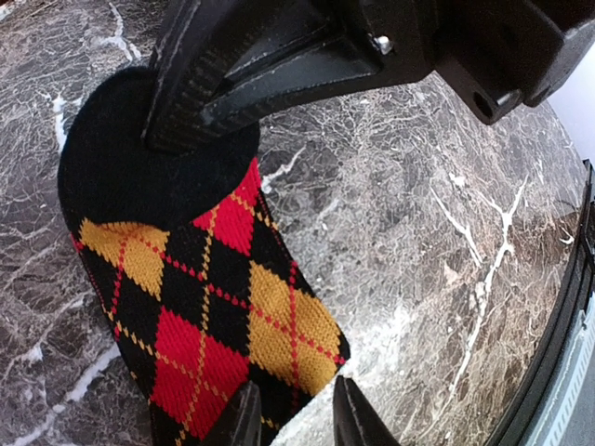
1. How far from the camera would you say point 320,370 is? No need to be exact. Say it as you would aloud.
one hundred five millimetres
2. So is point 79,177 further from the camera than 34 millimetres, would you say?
yep
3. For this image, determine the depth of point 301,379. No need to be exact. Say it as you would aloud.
one hundred four millimetres
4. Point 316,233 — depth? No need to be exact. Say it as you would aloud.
one hundred sixty-six millimetres
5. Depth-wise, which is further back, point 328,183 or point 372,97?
point 372,97
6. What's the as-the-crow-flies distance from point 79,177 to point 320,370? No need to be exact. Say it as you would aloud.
ninety-eight millimetres
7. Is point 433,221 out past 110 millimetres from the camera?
yep
